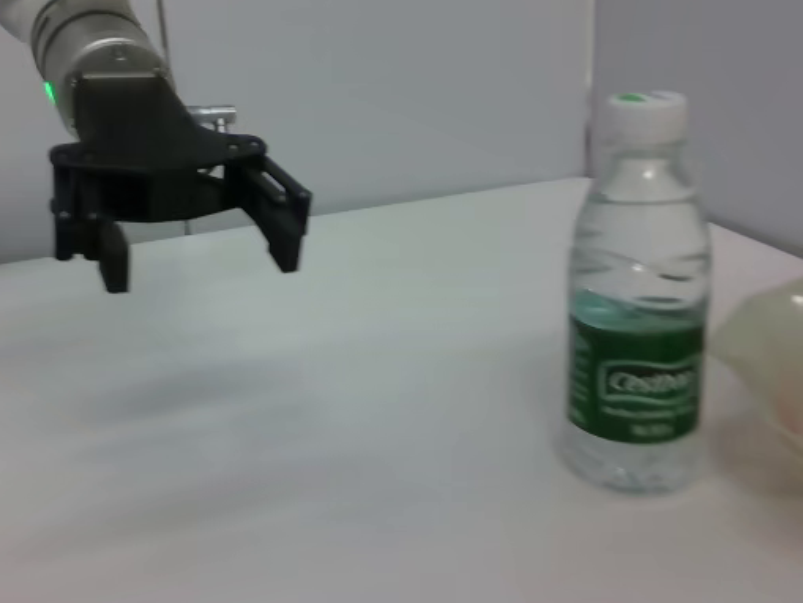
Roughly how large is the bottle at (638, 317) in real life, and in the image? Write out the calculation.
True span ≈ 18.2 cm
Edge pixels: (632, 491), (647, 94)
Apparent span = √((647 − 632)² + (491 − 94)²) = 397 px
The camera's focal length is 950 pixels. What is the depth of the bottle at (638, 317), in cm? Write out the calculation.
Distance from the camera = focal length × true span / apparent span = 950 × 18.2 / 397 = 43.6 cm
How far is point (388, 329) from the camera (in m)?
0.638
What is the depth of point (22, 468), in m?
0.504
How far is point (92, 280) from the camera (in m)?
0.775
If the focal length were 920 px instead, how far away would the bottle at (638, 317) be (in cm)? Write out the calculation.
Distance from the camera = focal length × true span / apparent span = 920 × 18.2 / 397 = 42.2 cm
